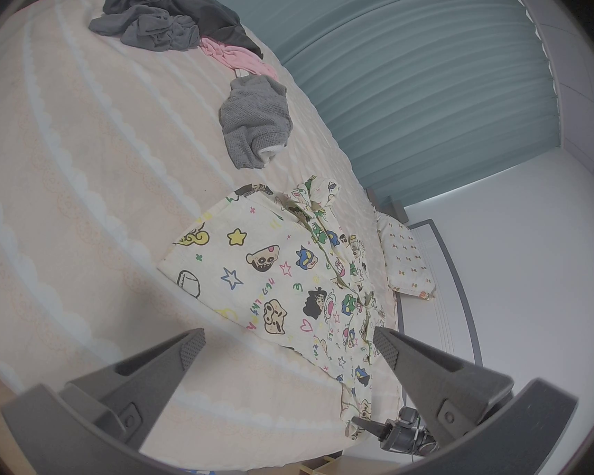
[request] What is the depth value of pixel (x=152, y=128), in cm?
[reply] 15.1
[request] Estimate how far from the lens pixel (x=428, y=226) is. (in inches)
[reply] 53.4
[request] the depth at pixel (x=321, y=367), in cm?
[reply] 24.9
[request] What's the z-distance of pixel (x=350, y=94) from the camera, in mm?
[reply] 1125
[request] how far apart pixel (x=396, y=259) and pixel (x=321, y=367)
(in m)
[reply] 0.954
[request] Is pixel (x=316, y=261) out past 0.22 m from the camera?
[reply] yep
